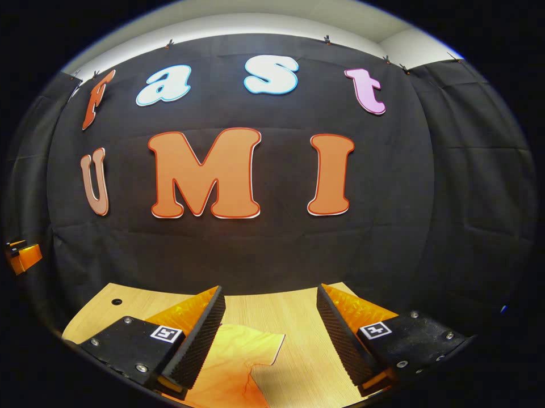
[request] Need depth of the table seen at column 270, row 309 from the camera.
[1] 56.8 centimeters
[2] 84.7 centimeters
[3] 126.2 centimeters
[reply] 1
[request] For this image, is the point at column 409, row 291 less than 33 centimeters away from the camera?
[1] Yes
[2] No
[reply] 2
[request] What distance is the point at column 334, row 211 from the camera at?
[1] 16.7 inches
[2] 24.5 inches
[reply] 2
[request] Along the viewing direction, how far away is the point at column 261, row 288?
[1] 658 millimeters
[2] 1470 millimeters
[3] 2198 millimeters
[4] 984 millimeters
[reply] 1
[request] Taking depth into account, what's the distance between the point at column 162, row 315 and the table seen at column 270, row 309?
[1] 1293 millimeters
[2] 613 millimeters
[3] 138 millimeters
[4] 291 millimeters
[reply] 2
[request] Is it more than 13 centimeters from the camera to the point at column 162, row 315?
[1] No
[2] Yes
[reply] 1
